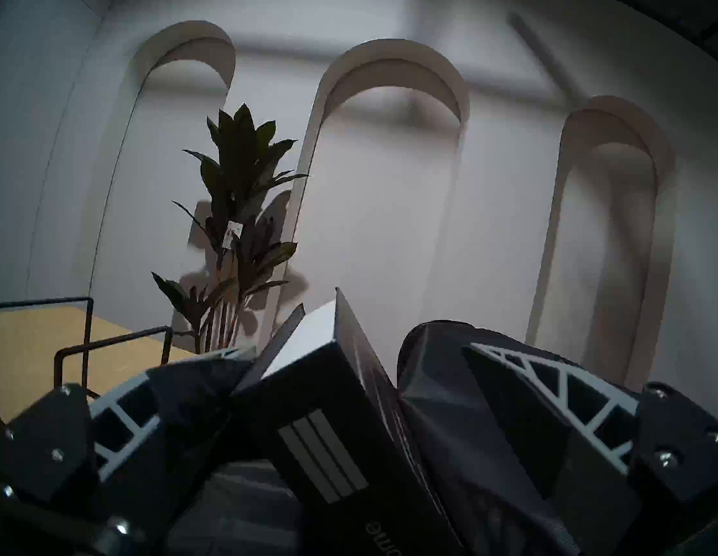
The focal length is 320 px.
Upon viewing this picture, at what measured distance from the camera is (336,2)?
4.963 ft

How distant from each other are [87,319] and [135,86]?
2252 millimetres

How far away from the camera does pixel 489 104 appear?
147.0 centimetres

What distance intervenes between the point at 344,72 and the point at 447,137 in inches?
27.57

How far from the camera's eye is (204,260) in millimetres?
1596

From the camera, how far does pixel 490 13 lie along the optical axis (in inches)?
57.19

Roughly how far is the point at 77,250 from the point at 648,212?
3463 mm

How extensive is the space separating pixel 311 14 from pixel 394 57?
0.525 metres

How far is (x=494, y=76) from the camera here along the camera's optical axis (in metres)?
1.464

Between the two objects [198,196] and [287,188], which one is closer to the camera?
[287,188]

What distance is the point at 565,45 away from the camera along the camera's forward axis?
4.677 ft

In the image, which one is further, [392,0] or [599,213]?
[599,213]

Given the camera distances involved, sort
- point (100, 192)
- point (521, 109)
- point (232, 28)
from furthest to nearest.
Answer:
point (100, 192) → point (232, 28) → point (521, 109)

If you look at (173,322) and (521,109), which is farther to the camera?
(173,322)

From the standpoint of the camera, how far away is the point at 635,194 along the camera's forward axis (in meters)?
1.590

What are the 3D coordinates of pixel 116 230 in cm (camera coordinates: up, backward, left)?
(28.6, -183.1, 153.7)

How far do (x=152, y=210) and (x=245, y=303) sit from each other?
890 millimetres

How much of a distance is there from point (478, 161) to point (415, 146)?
1.262 ft

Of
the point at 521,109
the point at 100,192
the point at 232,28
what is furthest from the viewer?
the point at 100,192

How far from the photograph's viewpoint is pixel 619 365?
161.7cm

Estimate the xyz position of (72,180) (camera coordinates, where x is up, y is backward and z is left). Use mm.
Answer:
(579, -1648, 1772)

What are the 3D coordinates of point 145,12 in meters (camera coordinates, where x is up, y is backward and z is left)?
(1.715, -1.596, 1.414)

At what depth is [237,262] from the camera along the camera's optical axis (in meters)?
1.457
